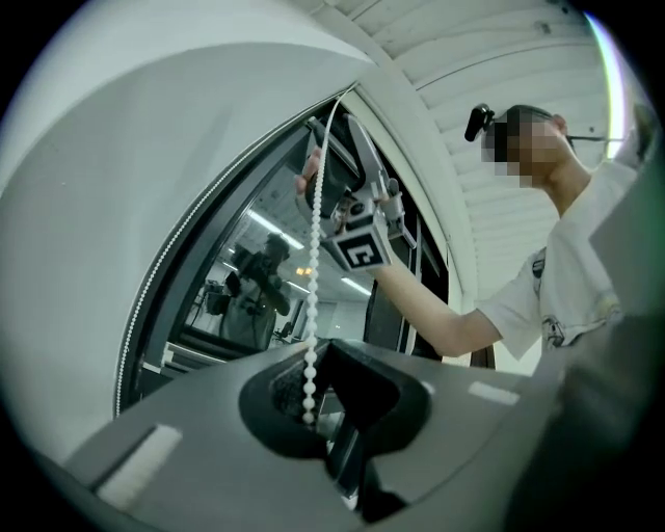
Looking through the camera, point (379, 175) is about 0.174 m away.
Measured point to point, point (451, 232) and point (309, 210) are 1.763 m apart.
The segment joining point (443, 161) and point (379, 175) has a length of 1.302 m.
Measured from the camera, the farther of point (443, 161) and point (355, 126) is point (443, 161).
In the comparison between point (458, 233) and point (370, 150), the closer to the camera is point (370, 150).
Looking at point (309, 210) and point (451, 232), the camera sits closer to point (309, 210).
The straight-line distance between point (355, 126) and point (370, 150) is 0.032 m.
